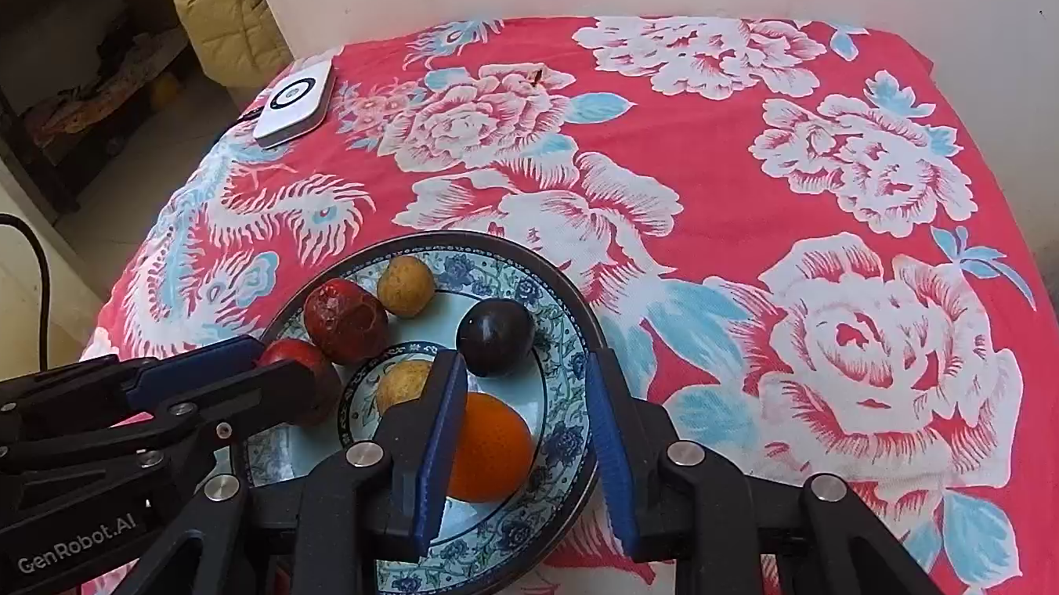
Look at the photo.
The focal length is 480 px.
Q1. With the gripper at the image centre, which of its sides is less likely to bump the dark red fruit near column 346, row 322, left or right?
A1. right

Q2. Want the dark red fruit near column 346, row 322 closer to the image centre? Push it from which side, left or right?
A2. left

